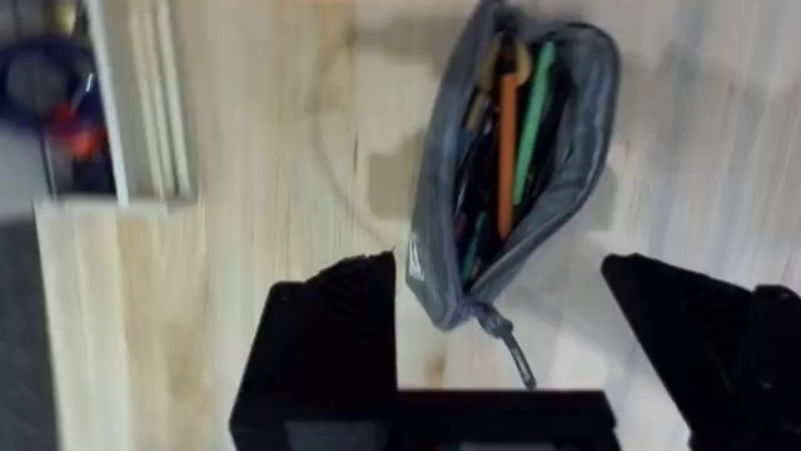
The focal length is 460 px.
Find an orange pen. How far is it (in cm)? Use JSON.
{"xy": [507, 63], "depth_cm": 30.5}
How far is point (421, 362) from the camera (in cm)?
41.2
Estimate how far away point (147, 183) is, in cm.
38.3
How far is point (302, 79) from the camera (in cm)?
36.8
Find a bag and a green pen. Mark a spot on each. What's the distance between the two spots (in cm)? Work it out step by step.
Bag: pixel (588, 49), depth: about 28.1 cm
Green pen: pixel (546, 57), depth: about 30.7 cm
Gap across the image: about 1.9 cm
Depth gap = 30.7 - 28.1 = 2.6 cm
Total distance = sqrt(gap across the image^2 + depth gap^2) = sqrt(1.9^2 + 2.6^2) = 3.2 cm
